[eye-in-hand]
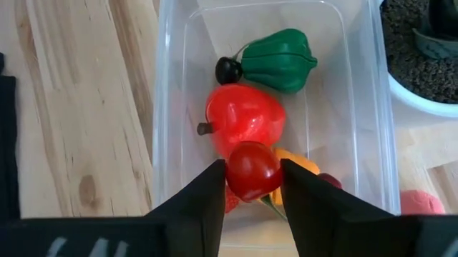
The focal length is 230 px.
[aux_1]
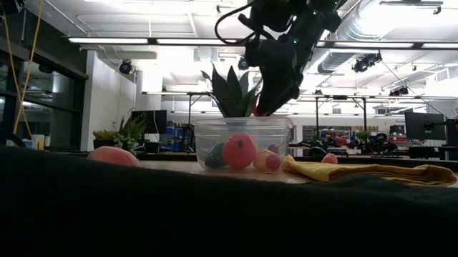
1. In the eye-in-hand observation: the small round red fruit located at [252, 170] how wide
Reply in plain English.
I'd say 2.3 cm.
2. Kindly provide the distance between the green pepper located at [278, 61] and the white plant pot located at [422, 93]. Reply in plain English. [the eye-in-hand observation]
Roughly 8.9 cm.
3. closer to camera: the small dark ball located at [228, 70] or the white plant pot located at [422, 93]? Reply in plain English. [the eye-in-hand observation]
Pretty sure it's the white plant pot.
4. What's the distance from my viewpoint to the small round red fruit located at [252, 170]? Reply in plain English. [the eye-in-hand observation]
I'd estimate 9.0 cm.
